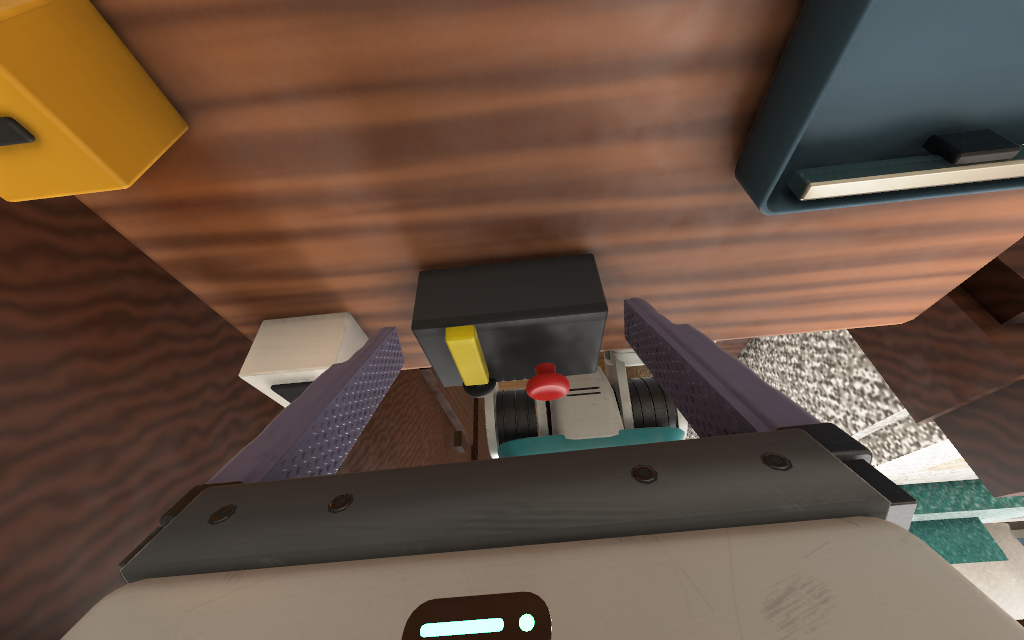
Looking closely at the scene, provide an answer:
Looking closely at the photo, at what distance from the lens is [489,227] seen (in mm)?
223

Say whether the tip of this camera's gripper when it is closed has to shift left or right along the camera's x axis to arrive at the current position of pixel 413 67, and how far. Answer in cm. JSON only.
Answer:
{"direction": "left", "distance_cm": 4.1}

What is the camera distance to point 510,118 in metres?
0.172

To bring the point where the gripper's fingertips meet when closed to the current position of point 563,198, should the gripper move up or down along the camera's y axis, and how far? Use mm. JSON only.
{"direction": "up", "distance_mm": 77}

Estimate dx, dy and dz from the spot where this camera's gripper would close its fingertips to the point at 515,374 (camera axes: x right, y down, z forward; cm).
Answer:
(0.3, 3.4, 6.3)

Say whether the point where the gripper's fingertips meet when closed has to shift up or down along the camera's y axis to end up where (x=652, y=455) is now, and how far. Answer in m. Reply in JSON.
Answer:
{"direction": "down", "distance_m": 0.020}

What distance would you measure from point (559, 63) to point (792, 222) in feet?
0.601

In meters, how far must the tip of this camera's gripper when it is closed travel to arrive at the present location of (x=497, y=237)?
0.064

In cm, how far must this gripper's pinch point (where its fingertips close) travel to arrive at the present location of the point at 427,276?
7.6

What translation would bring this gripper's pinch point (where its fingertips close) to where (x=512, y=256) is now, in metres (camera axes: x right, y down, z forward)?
(0.001, -0.050, 0.035)

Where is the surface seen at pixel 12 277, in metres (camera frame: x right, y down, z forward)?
(-0.306, -0.026, 0.222)

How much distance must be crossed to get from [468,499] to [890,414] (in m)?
0.833

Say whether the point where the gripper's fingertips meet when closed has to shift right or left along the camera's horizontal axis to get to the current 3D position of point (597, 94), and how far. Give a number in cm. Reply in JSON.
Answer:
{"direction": "right", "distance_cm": 4.0}

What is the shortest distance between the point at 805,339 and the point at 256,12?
38.01 inches

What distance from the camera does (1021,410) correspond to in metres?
0.329

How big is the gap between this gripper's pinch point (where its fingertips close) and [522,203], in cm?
7.5

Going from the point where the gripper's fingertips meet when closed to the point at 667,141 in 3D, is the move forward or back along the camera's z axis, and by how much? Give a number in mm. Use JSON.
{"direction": "back", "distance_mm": 23}

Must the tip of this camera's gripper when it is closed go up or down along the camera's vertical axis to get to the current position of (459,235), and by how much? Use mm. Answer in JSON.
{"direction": "up", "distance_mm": 60}

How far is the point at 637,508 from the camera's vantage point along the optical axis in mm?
61

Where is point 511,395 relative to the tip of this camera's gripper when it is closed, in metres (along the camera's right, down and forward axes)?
(0.000, 0.144, 0.517)
